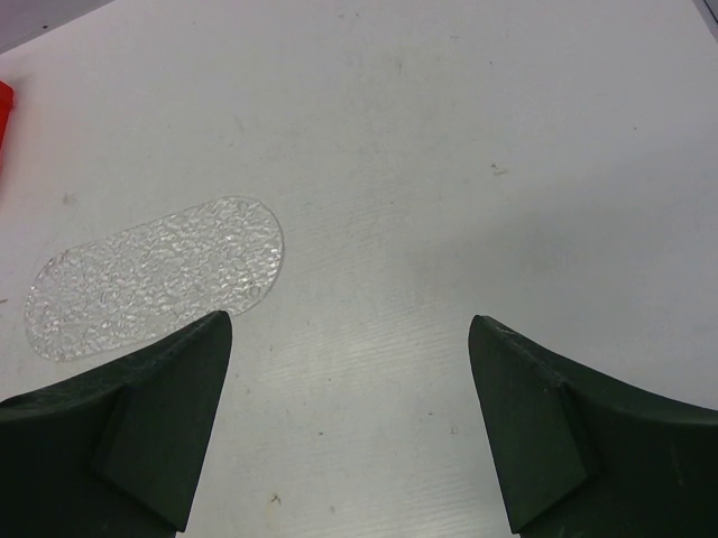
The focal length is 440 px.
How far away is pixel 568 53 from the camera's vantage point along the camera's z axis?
361mm

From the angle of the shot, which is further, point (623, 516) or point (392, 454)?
point (392, 454)

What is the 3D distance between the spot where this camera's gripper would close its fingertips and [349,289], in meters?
0.214

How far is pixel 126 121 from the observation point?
1.593ft

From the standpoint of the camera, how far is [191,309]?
1.316 feet

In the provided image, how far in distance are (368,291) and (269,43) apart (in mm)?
288

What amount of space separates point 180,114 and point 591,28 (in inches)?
15.62

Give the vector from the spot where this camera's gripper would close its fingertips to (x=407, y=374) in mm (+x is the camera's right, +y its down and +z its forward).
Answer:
(42, 63, 185)

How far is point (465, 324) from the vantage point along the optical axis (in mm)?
331

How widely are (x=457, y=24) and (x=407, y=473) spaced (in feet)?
1.254

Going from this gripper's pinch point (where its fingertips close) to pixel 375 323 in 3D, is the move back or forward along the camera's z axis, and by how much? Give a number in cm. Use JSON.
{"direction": "forward", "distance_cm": 20.1}

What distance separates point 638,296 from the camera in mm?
303

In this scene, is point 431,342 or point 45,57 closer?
point 431,342

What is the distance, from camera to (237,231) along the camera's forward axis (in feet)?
1.338

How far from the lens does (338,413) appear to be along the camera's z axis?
34.2 cm

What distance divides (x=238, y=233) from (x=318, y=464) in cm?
21.1

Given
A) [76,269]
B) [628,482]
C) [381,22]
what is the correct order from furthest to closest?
[76,269] → [381,22] → [628,482]

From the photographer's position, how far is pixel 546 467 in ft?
0.293

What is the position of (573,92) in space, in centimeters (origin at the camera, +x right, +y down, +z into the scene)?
(17.4, -14.1, 35.1)

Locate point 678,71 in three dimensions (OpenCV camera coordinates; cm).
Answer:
(24.5, -15.0, 33.3)

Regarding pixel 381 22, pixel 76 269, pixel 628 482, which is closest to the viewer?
pixel 628 482

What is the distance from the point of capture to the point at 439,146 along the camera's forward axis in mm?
373

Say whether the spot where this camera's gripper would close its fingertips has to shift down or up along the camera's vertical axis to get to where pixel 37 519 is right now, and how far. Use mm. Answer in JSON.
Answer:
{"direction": "down", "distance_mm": 17}

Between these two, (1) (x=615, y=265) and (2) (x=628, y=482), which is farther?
(1) (x=615, y=265)

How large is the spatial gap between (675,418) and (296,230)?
1.143 feet

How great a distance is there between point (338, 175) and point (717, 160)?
0.285 meters

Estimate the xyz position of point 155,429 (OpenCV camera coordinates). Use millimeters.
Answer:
(-43, 34, 93)
